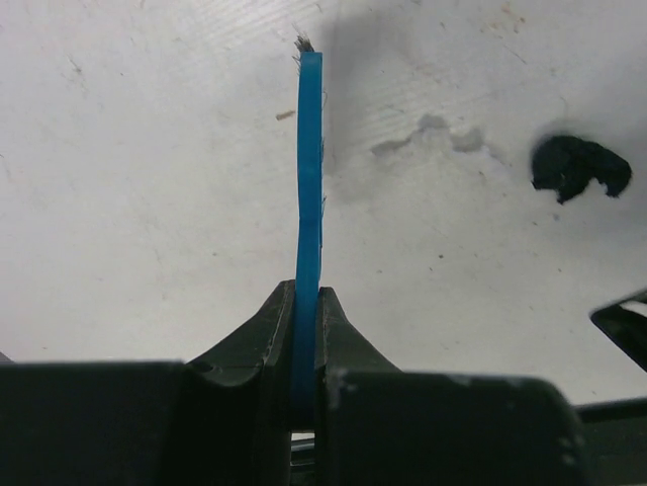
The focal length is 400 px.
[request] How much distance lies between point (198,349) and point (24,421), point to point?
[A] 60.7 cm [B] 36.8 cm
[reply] B
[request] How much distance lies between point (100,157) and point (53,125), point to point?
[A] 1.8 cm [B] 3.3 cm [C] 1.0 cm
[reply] B
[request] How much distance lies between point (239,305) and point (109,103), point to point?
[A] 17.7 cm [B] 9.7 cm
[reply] A
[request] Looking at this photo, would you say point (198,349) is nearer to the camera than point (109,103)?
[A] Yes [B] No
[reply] B
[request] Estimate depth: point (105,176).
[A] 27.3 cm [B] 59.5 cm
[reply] A
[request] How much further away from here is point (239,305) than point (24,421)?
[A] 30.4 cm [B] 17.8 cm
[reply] A
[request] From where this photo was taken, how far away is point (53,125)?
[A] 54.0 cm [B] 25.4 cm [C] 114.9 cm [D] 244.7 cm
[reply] B
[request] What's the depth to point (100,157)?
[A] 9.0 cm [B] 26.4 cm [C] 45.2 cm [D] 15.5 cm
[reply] B
